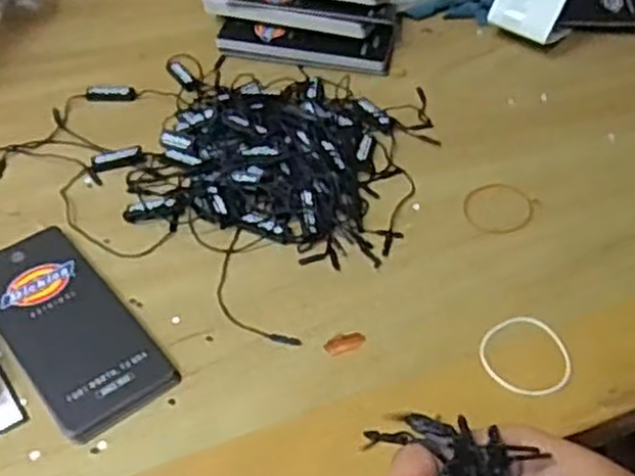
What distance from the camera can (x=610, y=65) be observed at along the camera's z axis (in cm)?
50.5

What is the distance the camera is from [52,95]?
47.1 centimetres

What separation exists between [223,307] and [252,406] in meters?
0.05

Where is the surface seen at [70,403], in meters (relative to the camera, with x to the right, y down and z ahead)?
(-0.100, 0.067, 0.319)

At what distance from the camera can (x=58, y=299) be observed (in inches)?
14.11

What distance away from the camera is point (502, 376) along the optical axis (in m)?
0.34

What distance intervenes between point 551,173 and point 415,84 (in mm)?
105

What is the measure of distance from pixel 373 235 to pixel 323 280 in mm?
39

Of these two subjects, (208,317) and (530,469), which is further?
(208,317)

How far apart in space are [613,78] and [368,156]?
0.18m

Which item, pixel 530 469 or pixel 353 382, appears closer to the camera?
pixel 530 469

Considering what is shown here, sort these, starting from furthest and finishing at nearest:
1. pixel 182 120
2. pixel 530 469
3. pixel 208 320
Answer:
pixel 182 120, pixel 208 320, pixel 530 469

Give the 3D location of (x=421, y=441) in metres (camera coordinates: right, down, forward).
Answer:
(0.032, 0.062, 0.238)

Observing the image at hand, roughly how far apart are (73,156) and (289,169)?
0.12 meters

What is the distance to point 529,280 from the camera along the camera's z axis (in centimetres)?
37.9

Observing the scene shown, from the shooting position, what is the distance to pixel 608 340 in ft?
1.16

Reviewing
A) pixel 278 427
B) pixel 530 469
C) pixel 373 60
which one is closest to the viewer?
pixel 530 469

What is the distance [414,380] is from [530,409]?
5.0 centimetres

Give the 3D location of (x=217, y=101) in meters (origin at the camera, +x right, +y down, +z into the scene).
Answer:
(-0.057, -0.078, 0.448)

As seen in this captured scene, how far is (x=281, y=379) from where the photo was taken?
337 mm

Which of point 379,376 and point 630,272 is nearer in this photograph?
point 379,376

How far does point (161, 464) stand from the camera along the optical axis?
1.019 feet

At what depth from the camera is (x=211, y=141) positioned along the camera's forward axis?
0.42 m
